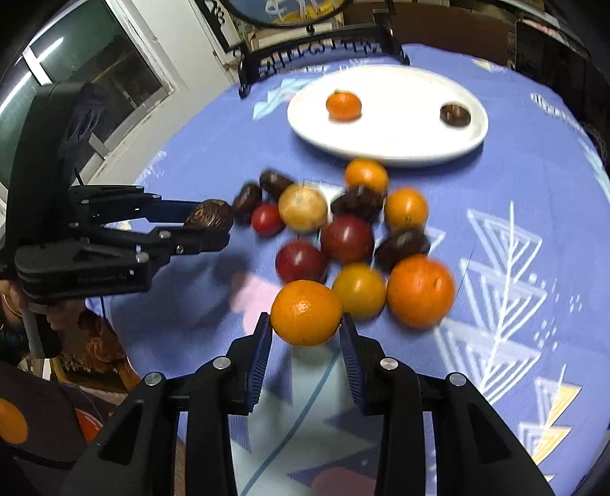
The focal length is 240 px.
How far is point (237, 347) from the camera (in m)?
0.088
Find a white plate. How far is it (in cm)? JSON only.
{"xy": [401, 129], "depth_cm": 22.9}
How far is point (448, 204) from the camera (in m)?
0.180
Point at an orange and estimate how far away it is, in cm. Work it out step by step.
Location: (305, 309)
Edges: (273, 303), (338, 324)
Apparent span = √((338 - 273)² + (324 - 303)²) = 68 px
Real span ≈ 3.3 cm
Depth = focal length × real span / apparent span = 240 × 3.3 / 68 = 11.6 cm
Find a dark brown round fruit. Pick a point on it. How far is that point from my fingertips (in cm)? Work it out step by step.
Where the fingertips would meet: pixel (308, 324), depth ≈ 12.9 cm
Dark brown round fruit: pixel (346, 240), depth ≈ 15.9 cm
Ahead = object depth - fingertip depth = 15.9 - 12.9 = 3.0 cm
Right of the fingertips ≈ 2.6 cm
Down from the fingertips ≈ -5.0 cm
Distance = √(ahead² + right² + down²) = √(3.0² + 2.6² + (-5.0)²) = 6.4 cm
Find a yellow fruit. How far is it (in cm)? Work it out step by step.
Location: (358, 286)
Edges: (348, 265), (374, 316)
Apparent span = √((374 - 348)² + (316 - 265)²) = 57 px
Real span ≈ 3.7 cm
Depth = focal length × real span / apparent span = 240 × 3.7 / 57 = 15.6 cm
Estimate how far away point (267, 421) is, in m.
0.140
